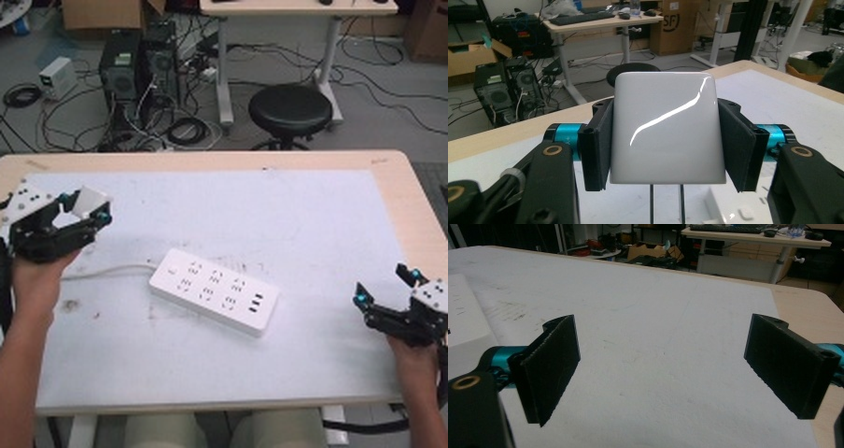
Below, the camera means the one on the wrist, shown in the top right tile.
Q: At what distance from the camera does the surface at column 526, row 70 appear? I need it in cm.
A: Around 142.5 centimetres.
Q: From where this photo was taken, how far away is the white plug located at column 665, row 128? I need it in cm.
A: It's roughly 9.2 centimetres from the lens.
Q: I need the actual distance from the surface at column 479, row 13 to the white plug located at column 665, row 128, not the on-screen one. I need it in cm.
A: Straight line: 295.6 centimetres.
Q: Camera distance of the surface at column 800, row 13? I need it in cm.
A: About 184.0 centimetres from the camera.
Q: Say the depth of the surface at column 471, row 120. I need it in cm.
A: Estimated at 146.2 centimetres.
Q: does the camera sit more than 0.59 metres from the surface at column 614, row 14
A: yep
